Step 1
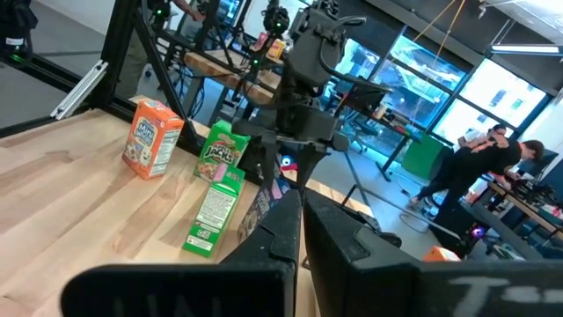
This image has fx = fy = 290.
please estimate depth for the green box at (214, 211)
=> Approximately 0.39 m
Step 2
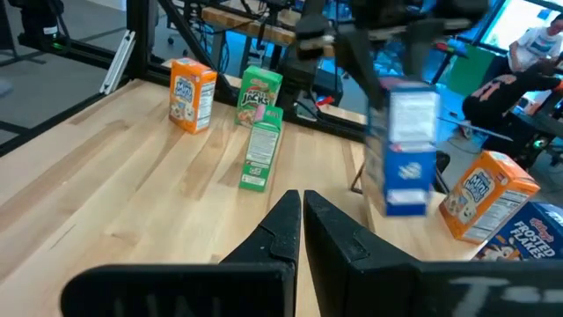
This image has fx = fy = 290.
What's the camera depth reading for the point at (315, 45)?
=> Approximately 0.30 m
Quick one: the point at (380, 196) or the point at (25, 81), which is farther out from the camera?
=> The point at (25, 81)
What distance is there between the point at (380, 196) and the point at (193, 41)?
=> Approximately 0.55 m
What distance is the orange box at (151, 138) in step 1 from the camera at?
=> Approximately 0.49 m
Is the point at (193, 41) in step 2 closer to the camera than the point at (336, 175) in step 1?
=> Yep
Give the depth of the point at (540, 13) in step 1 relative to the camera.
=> Approximately 3.40 m
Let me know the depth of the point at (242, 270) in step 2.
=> Approximately 0.04 m
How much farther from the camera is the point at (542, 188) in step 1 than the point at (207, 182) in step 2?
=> 2.44 m
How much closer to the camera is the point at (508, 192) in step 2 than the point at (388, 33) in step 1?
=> 3.80 m
